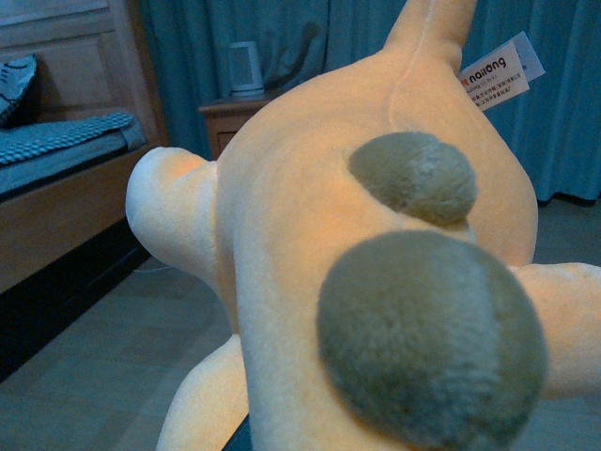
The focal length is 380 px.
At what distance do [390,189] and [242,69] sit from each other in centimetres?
143.6

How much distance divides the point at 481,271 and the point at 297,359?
31mm

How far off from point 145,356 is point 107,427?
210 mm

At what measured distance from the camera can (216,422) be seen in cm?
10.5

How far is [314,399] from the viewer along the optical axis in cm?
5.5

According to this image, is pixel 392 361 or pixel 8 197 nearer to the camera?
pixel 392 361

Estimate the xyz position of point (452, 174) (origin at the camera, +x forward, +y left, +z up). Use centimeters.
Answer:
(6.6, -2.7, 1.0)

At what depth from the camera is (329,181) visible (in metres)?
0.071

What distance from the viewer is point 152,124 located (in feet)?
3.683

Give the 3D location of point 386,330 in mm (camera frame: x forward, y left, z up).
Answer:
(50, -11, -13)

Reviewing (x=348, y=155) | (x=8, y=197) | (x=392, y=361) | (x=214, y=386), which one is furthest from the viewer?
(x=8, y=197)

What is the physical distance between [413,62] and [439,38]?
22 millimetres

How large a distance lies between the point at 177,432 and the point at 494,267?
0.100 m

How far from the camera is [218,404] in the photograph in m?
0.107

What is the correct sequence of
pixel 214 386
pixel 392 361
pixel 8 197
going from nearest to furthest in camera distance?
pixel 392 361
pixel 214 386
pixel 8 197

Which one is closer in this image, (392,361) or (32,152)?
(392,361)

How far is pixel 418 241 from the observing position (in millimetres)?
61

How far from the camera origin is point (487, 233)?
12.1cm

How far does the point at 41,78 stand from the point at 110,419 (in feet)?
3.344

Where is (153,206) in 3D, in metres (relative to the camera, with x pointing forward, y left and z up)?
(0.134, 0.053, 0.008)

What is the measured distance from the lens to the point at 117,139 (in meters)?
1.046

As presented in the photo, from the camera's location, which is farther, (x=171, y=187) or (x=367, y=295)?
(x=171, y=187)

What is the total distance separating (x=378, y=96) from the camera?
0.118 metres
